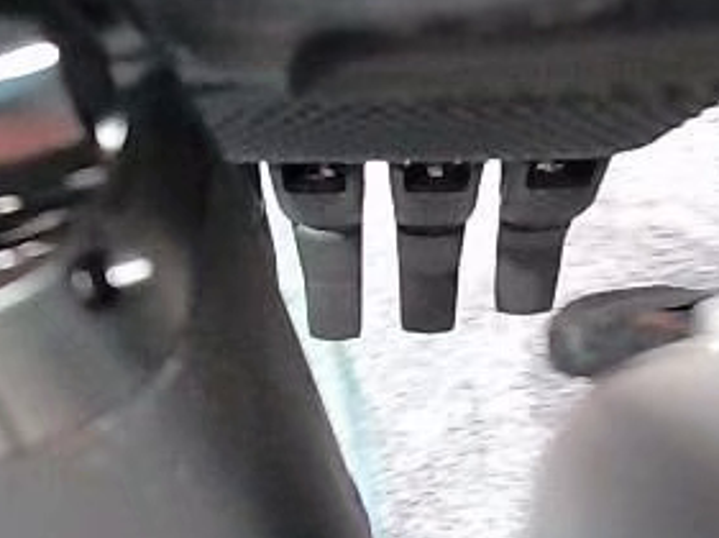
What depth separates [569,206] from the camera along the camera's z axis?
0.136 metres

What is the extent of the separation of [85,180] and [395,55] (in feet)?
0.078

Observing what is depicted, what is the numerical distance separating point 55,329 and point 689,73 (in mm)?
50

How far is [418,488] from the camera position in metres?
0.604

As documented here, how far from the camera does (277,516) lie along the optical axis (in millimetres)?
65

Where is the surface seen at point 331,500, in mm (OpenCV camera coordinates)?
(-3, 22, 72)

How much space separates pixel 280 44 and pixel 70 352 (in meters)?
0.026

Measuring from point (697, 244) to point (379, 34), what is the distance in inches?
22.15

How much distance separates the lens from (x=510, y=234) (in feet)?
0.492

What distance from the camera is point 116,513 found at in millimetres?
57

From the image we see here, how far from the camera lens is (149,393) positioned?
0.056 meters

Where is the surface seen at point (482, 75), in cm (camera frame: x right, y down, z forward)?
(1.0, -1.5, 6.2)

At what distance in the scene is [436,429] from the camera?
1.961ft

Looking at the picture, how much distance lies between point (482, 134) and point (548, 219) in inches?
2.72

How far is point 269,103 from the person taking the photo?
67mm

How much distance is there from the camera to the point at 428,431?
0.599 metres

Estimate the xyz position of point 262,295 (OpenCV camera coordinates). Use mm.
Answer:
(-8, 2, 65)
